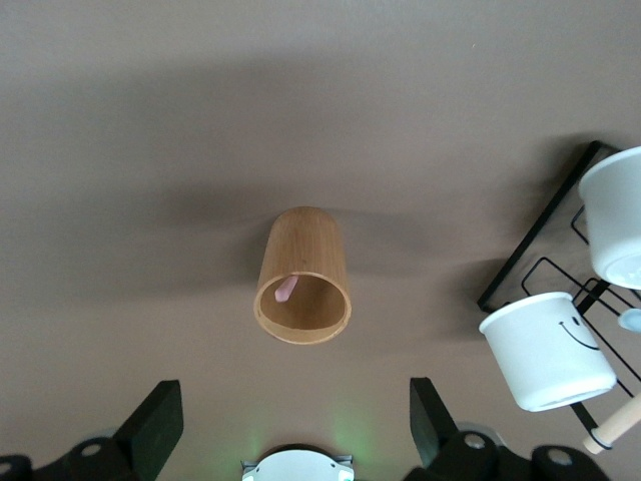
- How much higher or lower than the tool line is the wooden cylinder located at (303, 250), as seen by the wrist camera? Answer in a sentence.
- In end-effector coordinates, the vertical delta from the gripper's pointing axis to the wooden cylinder located at (303, 250) is 32 mm up.
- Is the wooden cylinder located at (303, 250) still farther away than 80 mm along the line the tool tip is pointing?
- Yes.
